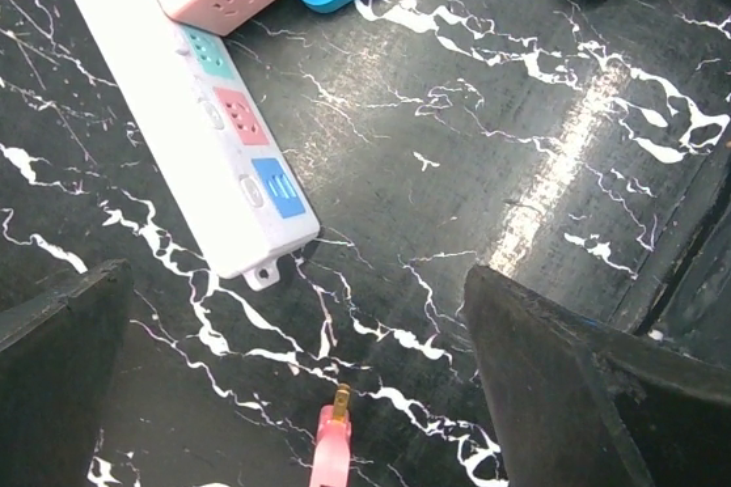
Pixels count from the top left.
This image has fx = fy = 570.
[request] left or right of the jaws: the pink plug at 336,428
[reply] Right
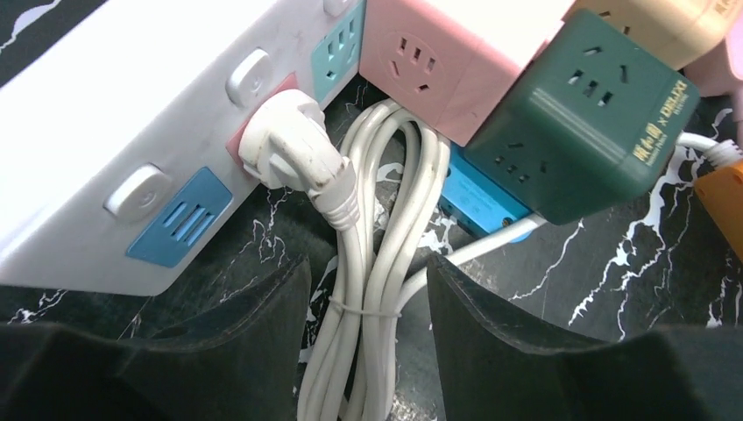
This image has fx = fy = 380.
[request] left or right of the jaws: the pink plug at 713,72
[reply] Right
